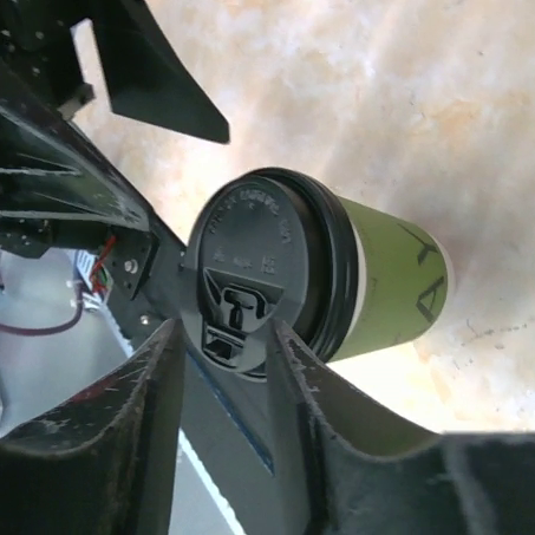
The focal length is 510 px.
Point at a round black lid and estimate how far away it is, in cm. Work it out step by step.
Pixel: (258, 253)
Opposite edges: (219, 365), (291, 186)
Span in pixels = √((291 − 219)² + (365 − 186)²) = 193 px
True span ≈ 7.5 cm
Distance = focal length × true span / span in pixels = 510 × 7.5 / 193 = 19.8 cm
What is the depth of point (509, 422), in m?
0.236
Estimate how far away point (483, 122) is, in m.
0.253
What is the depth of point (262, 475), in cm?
34.7
